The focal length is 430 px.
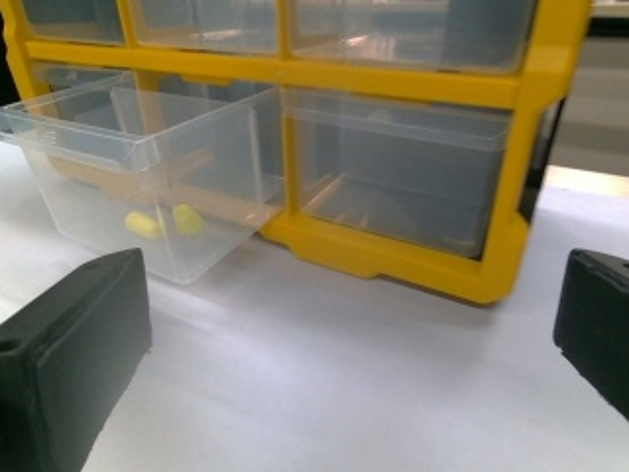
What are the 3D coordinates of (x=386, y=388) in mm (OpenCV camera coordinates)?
(32, 68, 190)

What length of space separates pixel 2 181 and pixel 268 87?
303 mm

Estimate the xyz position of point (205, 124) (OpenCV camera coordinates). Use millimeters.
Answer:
(-50, -51, 196)

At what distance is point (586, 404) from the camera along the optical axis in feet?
0.59

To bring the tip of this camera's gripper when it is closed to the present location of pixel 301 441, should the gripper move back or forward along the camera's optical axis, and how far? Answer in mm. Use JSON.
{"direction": "forward", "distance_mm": 57}

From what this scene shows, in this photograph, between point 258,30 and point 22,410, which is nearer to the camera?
point 22,410

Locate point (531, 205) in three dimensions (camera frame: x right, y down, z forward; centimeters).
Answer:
(11.0, -1.5, 21.6)

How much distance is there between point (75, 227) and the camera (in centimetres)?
24.8

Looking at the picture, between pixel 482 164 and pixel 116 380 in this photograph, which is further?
pixel 482 164

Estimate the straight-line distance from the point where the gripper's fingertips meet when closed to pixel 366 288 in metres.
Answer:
0.14

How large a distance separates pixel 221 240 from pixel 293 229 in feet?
0.17

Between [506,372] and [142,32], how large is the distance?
28.7 centimetres

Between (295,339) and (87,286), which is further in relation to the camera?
(295,339)

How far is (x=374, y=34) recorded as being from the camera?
20.3cm

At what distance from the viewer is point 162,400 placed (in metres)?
0.19

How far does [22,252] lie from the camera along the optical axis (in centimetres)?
29.0

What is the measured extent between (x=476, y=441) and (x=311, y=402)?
0.07 m

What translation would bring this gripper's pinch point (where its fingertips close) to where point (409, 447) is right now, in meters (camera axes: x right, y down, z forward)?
(0.029, 0.076, 0.054)

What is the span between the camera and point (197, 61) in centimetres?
25.2

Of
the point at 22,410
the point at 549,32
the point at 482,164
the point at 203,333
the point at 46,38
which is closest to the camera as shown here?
the point at 22,410

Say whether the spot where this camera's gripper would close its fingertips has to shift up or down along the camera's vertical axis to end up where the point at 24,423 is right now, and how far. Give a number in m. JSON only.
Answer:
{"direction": "down", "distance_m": 0.019}

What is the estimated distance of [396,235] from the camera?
0.808 feet

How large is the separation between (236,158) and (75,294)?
160 millimetres

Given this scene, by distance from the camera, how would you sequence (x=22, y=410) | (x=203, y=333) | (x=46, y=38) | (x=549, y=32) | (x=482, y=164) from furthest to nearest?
(x=46, y=38) → (x=203, y=333) → (x=482, y=164) → (x=549, y=32) → (x=22, y=410)

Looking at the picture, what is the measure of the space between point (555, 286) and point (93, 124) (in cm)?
29.5

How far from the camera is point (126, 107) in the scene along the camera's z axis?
0.899ft

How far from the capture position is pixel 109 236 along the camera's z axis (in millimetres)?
234
